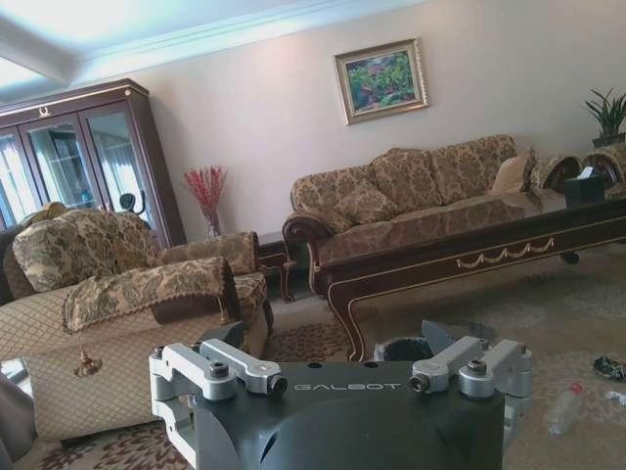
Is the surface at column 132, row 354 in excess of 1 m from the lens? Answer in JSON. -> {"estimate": true}
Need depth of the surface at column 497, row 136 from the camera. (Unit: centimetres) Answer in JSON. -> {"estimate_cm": 339.2}
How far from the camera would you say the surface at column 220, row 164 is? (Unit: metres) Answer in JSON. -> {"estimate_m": 3.646}
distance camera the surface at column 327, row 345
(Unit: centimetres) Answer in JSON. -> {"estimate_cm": 207.5}
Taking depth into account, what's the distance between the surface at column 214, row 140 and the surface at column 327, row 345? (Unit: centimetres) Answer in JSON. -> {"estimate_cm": 238.1}
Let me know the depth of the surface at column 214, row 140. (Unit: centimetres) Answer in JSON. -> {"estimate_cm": 361.7}
